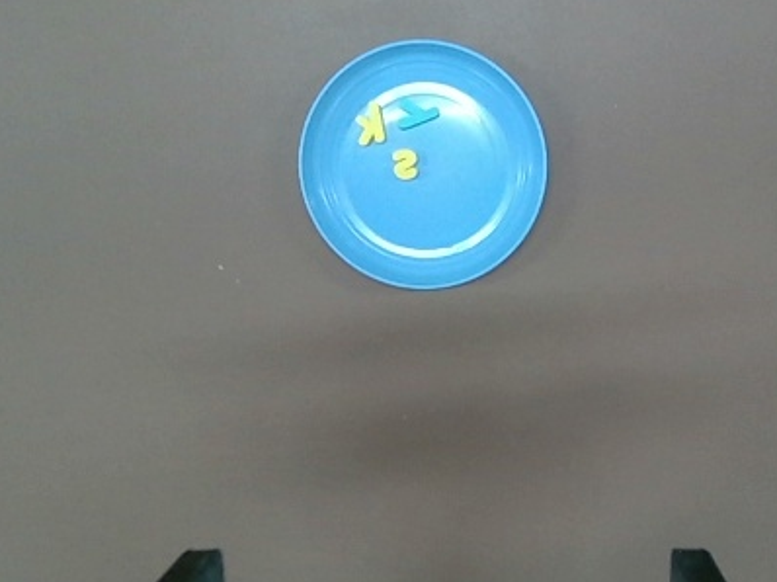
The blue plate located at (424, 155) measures twenty centimetres across.
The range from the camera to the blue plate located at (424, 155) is sixty-two centimetres.
